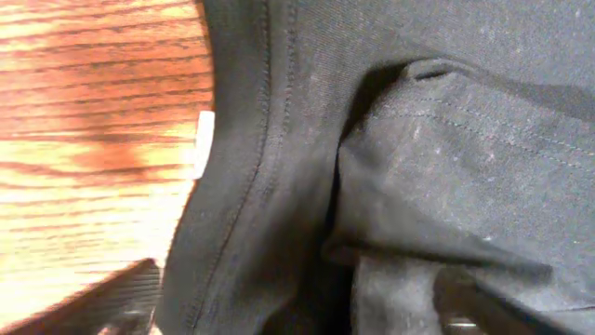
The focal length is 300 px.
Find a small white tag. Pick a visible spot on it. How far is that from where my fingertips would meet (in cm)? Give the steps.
Where the fingertips would meet: at (295, 275), depth ≈ 9.5 cm
Small white tag: at (205, 140), depth ≈ 11.3 cm
Forward = object depth - fingertip depth = 11.3 - 9.5 = 1.8 cm
Right of the fingertips ≈ -3.4 cm
Down from the fingertips ≈ -4.4 cm
Total distance = √(forward² + right² + down²) = √(1.8² + (-3.4)² + (-4.4)²) = 5.8 cm
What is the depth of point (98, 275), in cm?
12.4
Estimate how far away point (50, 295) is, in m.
0.124
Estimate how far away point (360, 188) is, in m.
0.131
